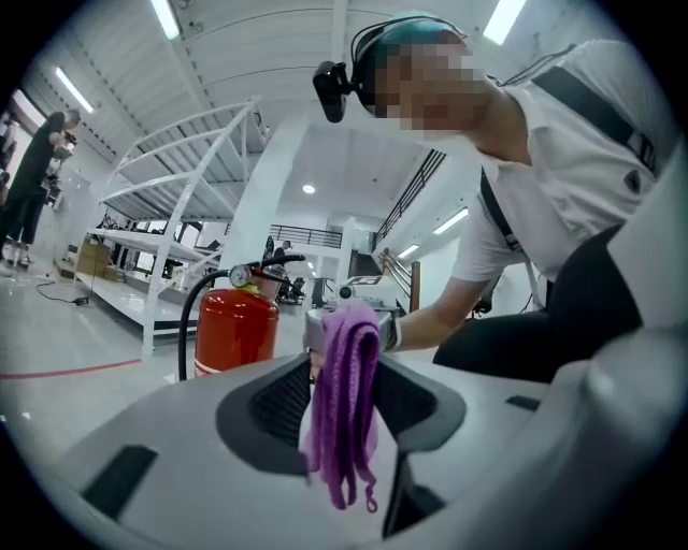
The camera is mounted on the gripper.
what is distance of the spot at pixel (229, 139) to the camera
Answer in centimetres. Roughly 88.6 cm from the viewpoint.
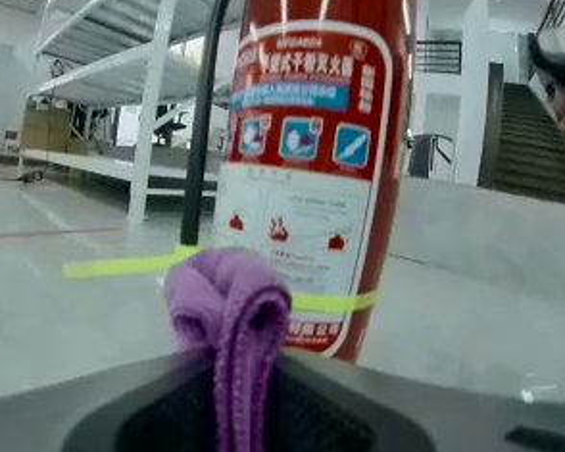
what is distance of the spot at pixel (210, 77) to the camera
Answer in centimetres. Roughly 21.3 cm from the viewpoint.
